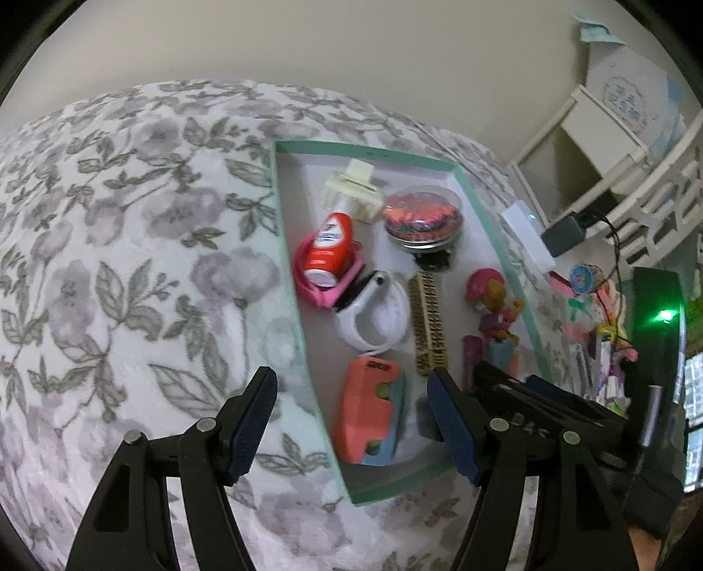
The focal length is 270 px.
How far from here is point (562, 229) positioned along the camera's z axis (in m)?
0.29

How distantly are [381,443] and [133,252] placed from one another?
0.24 meters

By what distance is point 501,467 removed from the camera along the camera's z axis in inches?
2.10

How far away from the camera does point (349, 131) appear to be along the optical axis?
1.017 feet

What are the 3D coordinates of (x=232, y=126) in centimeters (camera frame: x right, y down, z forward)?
(-13.8, -20.6, 24.6)

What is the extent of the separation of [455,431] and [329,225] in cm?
15.8

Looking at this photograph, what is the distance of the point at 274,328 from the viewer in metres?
0.19

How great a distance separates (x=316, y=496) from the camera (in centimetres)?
14.7

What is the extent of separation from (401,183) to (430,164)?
0.178 ft

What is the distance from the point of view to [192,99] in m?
0.25

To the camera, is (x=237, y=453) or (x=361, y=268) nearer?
(x=237, y=453)

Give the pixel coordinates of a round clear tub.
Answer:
(422,220)

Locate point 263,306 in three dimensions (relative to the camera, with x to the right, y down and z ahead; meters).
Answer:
(-0.063, 0.003, 0.189)

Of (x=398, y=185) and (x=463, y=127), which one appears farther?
(x=463, y=127)

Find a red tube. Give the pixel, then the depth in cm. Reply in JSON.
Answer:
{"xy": [330, 246], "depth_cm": 18.1}

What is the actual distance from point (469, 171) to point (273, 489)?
0.48m

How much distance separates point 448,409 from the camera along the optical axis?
8.9 cm

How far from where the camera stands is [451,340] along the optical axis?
0.23m

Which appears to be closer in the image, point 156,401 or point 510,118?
point 156,401
